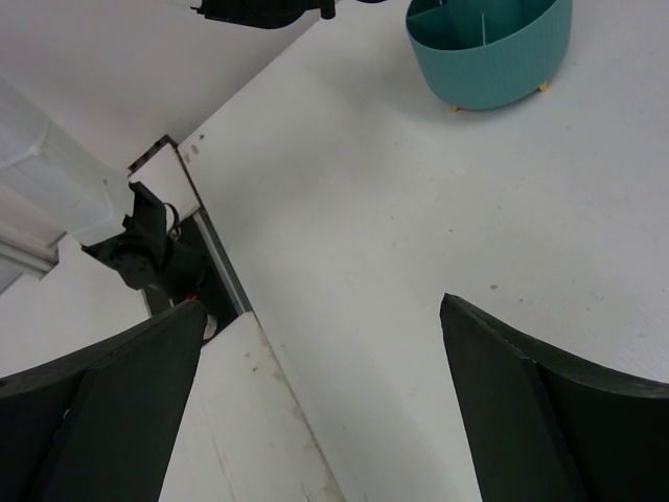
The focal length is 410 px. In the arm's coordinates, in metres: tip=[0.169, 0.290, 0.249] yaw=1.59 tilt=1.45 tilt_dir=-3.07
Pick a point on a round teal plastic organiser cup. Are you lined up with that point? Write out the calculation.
Round teal plastic organiser cup: pixel (486, 52)
Going straight down, the gripper lands at: (457, 417)
Error right in the image ~ 0.095 m
Error up in the image ~ 0.295 m
Image right, in the arm's axes = (cos(yaw), sin(yaw)) = (cos(1.59), sin(1.59)) = (-0.019, 1.000)
Image up, in the arm's axes = (-sin(yaw), cos(yaw)) = (-1.000, -0.019)
Move = error right * image right + error up * image up = 0.095 * (-0.019, 1.000) + 0.295 * (-1.000, -0.019) = (-0.297, 0.089) m
New position = tip + move = (0.169, 0.290) + (-0.297, 0.089) = (-0.128, 0.379) m
Length of the move = sqrt((-0.297)**2 + 0.089**2) = 0.310 m
Lined up (within 0.02 m)? 0.310 >= 0.02, so no
